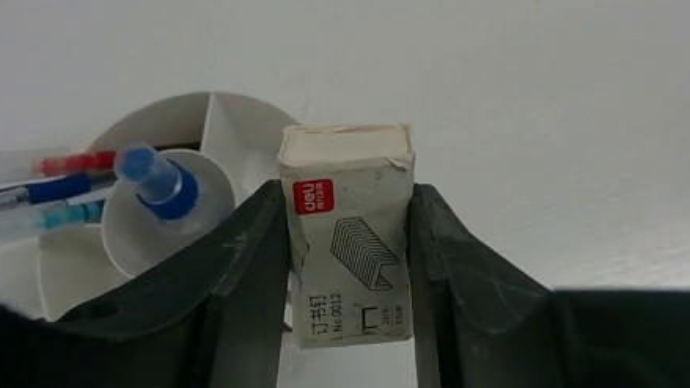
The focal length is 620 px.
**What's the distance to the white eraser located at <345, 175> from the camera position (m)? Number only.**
0.127

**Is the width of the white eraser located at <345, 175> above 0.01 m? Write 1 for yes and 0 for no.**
1

